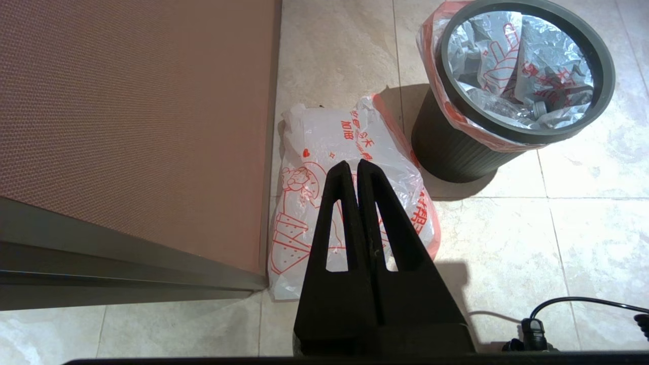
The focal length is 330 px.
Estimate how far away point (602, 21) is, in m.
0.847
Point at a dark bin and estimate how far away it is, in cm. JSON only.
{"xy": [454, 156], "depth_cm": 59.7}
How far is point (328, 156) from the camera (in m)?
0.617
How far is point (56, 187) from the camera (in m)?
0.176
